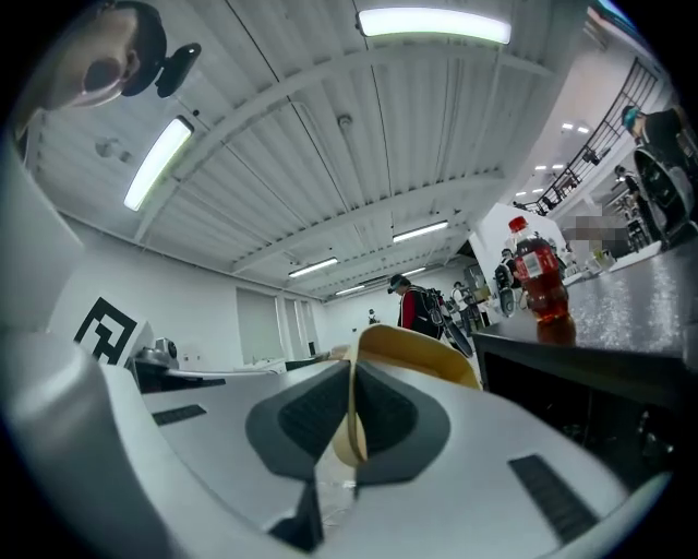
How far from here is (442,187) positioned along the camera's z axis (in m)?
2.213

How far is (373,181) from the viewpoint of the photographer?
206.7cm

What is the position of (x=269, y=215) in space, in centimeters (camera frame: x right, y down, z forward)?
(-117.0, -89.7, 216.7)

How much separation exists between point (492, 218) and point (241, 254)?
542.2 centimetres

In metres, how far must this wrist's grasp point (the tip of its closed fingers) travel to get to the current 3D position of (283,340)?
4.856

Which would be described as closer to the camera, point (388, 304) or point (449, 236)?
point (449, 236)

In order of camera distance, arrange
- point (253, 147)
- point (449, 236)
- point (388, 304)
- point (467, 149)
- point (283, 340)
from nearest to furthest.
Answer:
point (253, 147)
point (467, 149)
point (449, 236)
point (283, 340)
point (388, 304)

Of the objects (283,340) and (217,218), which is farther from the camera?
(283,340)

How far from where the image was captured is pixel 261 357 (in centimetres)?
336.5

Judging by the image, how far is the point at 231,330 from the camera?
2.876m

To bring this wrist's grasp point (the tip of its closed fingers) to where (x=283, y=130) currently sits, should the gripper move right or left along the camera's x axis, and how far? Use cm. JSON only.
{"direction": "left", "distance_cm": 62.0}

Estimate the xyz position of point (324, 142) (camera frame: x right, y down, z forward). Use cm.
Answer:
(-26.9, -138.1, 139.8)

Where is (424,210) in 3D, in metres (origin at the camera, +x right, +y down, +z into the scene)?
(1.423, -1.295, 2.884)

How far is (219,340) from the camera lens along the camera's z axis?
8.335 ft

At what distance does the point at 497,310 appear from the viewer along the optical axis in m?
2.574

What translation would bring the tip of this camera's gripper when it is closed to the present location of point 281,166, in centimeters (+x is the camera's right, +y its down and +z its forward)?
(-74.6, -126.8, 142.1)

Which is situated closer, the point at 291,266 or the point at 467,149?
the point at 467,149

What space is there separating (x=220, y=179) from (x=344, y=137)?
4.618 ft

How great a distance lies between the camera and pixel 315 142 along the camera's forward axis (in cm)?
137.7

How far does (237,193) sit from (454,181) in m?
3.112

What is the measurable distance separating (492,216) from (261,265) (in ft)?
17.658

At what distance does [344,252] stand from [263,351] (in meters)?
3.097

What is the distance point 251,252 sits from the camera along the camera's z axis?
288.9cm

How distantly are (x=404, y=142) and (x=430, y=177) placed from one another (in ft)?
2.716

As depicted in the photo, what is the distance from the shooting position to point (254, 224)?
223.2 cm

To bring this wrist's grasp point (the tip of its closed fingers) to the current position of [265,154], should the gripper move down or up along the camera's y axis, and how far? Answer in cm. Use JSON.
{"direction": "up", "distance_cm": 129.6}

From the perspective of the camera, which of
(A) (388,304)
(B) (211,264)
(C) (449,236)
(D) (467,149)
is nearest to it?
(D) (467,149)
